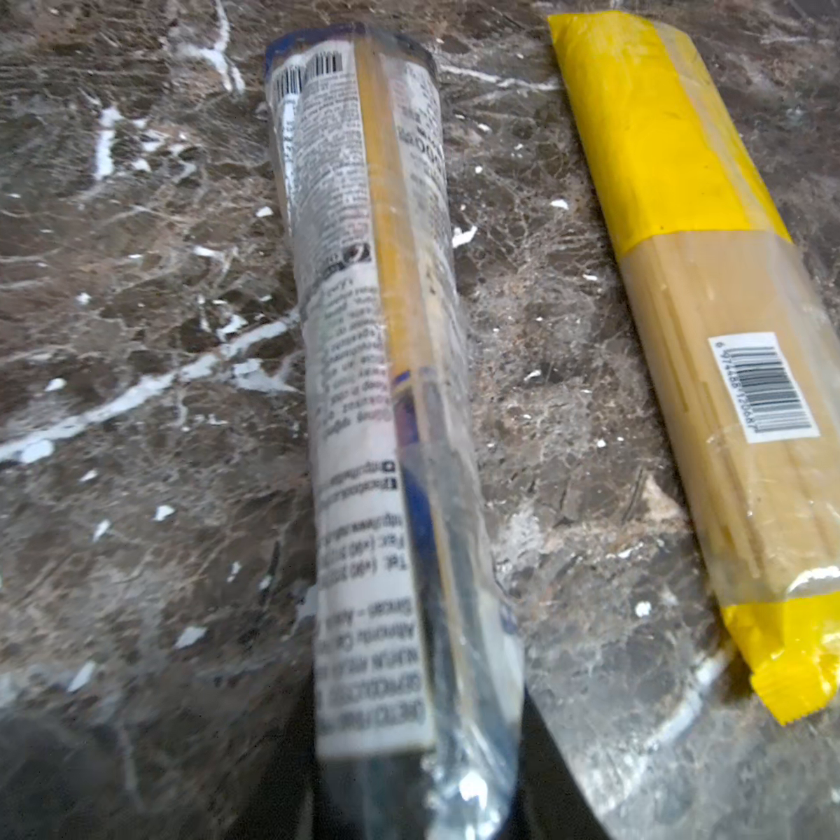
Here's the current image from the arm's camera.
Please tell me how long the white printed label at pixel (771, 407) is. (in centimeters) 3.8 centimetres
Camera-to-white printed label at pixel (771, 407) range? (in centimeters) 16.1 centimetres
